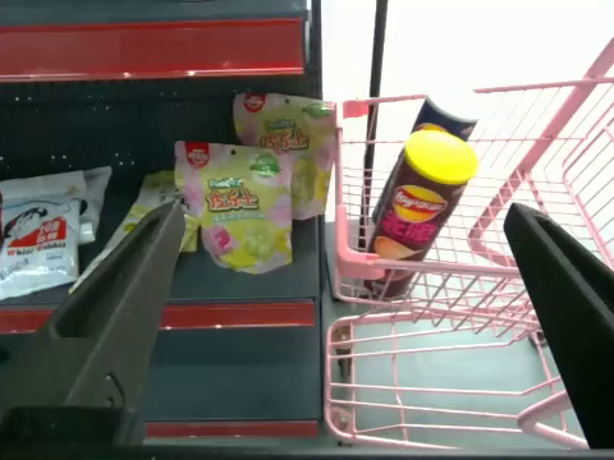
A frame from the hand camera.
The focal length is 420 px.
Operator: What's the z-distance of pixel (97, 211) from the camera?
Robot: About 75.2 cm.
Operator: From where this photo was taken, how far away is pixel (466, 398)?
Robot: About 104.1 cm.
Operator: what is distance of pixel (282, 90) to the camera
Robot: About 69.2 cm.
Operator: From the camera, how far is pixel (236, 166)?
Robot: About 57.5 cm.
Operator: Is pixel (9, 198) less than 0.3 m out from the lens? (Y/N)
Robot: N.
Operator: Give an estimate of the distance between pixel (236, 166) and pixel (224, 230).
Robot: About 10.3 cm.
